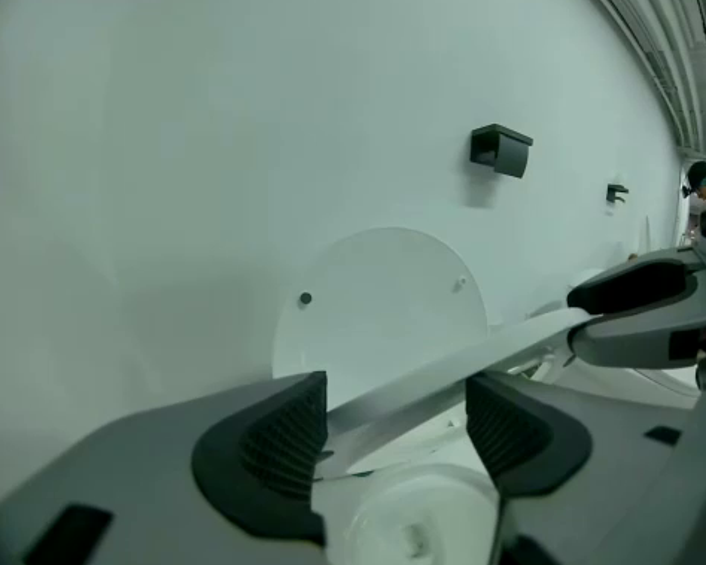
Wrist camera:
**Is the surface at x=326, y=363 less than 5 inches away from where the picture was taken?
A: Yes B: No**
B: No

**Camera-to-black fitting at x=501, y=148 range?
A: 25.3 inches B: 17.9 inches C: 50.5 inches D: 35.8 inches**
B: 17.9 inches

**how much deeper in the frame is the surface at x=599, y=263 than the surface at x=285, y=339
A: 49.6 inches B: 22.6 inches**
B: 22.6 inches

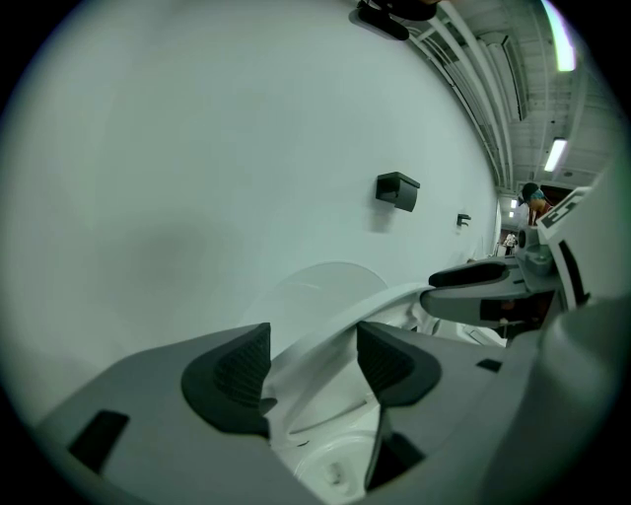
**Is the lid at x=315, y=286 less than 10 inches away from where the picture was taken?
A: Yes B: No**
A: Yes

**Camera-to-surface at x=217, y=169 range?
A: 13.3 inches B: 19.0 inches**
A: 13.3 inches

**how much deeper in the frame is the surface at x=370, y=217 than the surface at x=308, y=241
A: 3.2 inches B: 1.7 inches**
A: 3.2 inches

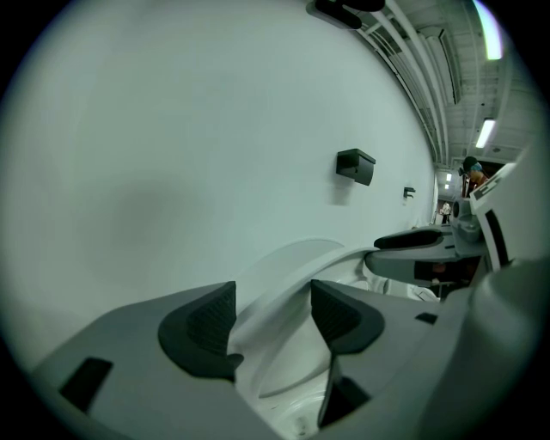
**Is the surface at x=194, y=166 less than 30 inches away from where the picture was taken?
A: No B: Yes**
B: Yes

**Camera-to-black box at x=355, y=164 range?
A: 9.5 inches B: 17.6 inches**
B: 17.6 inches

